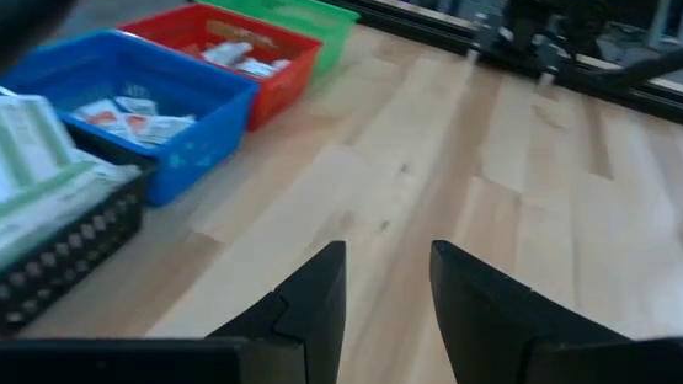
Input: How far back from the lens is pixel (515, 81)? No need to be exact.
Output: 54 cm
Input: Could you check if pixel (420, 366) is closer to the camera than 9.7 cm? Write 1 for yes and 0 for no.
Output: 0
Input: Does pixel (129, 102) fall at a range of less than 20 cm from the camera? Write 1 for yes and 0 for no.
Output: 0
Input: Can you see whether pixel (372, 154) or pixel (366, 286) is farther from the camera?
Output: Pixel (372, 154)
